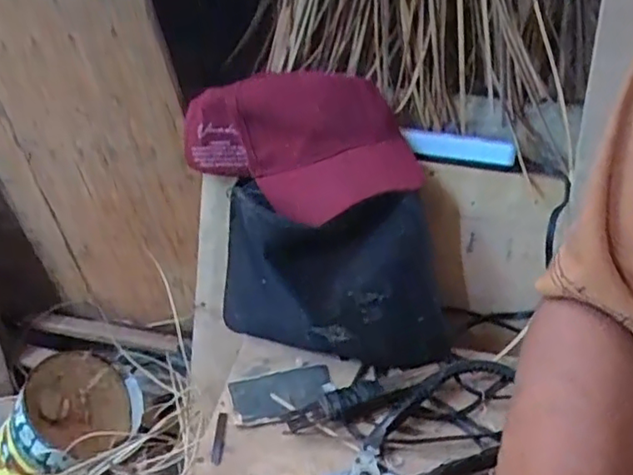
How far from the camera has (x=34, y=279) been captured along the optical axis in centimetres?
105.6

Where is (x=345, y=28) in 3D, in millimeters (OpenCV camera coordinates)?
(34, -244, 717)

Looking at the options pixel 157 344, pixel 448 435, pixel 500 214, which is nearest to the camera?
pixel 448 435

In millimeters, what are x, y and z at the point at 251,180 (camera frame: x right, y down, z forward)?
(-69, -62, 658)

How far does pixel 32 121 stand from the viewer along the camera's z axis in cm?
86.6

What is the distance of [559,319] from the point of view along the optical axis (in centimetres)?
32.2

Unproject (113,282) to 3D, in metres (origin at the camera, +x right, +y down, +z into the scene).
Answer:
(-0.351, 0.078, 1.065)

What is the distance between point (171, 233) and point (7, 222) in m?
0.290

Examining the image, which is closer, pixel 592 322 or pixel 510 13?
pixel 592 322

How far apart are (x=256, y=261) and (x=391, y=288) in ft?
0.466

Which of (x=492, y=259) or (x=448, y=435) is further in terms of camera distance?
(x=492, y=259)

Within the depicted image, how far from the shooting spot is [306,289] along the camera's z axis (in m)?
0.586

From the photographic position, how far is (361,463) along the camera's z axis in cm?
52.0

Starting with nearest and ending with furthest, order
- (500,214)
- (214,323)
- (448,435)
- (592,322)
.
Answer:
1. (592,322)
2. (448,435)
3. (500,214)
4. (214,323)

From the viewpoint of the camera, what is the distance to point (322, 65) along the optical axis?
71.9 centimetres

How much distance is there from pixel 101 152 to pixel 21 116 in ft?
0.421

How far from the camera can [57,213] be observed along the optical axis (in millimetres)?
976

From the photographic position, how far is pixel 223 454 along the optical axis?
540 millimetres

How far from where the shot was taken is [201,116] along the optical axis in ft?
2.197

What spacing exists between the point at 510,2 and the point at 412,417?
1.427 ft

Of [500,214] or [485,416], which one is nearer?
[485,416]

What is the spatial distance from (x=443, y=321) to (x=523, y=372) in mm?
314

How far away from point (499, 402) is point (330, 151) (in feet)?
0.943
